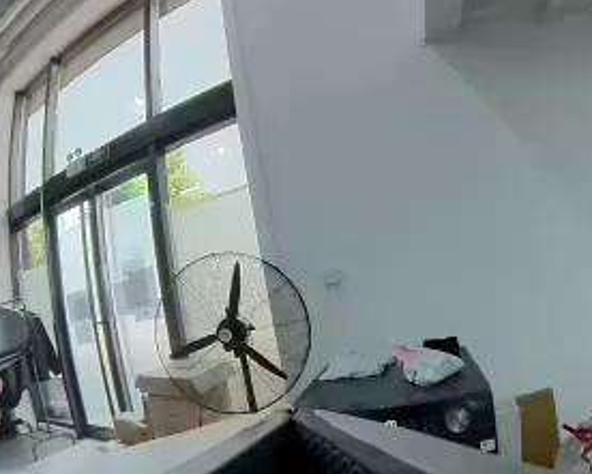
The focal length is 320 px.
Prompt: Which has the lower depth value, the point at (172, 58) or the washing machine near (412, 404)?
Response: washing machine near (412, 404)

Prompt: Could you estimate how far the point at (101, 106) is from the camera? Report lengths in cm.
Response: 330.5

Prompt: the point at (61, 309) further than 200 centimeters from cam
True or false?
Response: True

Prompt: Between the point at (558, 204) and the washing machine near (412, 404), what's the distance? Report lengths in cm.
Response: 136.8

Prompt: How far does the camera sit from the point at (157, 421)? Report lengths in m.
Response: 1.955

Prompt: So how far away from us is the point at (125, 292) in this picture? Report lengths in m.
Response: 2.968

